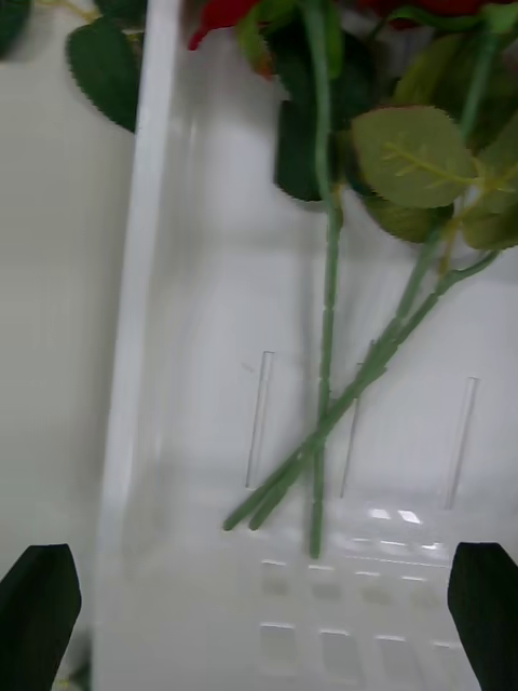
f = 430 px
By what amount is point (397, 519) deeper than point (58, 561)? Measure in centimeters.
13.5
What depth would a depth sensor at the camera report for point (363, 118)? Measure in centimeters.
14.0
What's the range from the camera to point (175, 410)? Measure in centimeters.
22.3
Please report the distance between the lens and point (221, 634). Measure in centimeters.
17.5
